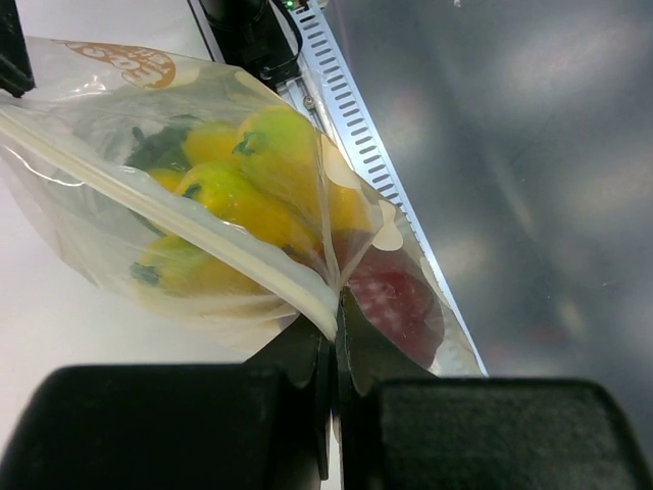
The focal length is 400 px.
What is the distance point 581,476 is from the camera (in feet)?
0.09

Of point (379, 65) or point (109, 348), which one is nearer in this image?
point (109, 348)

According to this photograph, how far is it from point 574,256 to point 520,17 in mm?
267

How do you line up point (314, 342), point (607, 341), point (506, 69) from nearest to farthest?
point (314, 342) < point (607, 341) < point (506, 69)

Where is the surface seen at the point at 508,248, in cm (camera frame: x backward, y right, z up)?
(-40.9, 18.2, -0.3)

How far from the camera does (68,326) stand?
1.321 feet

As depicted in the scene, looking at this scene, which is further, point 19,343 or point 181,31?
point 181,31

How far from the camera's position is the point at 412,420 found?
3.1cm

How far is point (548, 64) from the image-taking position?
0.43 meters

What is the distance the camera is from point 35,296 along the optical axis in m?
0.41

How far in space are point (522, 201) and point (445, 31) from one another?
0.20m

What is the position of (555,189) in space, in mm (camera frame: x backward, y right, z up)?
(-414, 234, 59)

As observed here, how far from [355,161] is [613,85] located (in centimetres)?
29.1

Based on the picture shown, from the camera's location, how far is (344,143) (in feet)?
1.38

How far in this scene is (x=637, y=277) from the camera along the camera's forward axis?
404 millimetres

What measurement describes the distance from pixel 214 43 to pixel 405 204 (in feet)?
0.90

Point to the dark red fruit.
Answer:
(393, 296)

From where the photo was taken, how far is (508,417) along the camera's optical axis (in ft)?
0.10
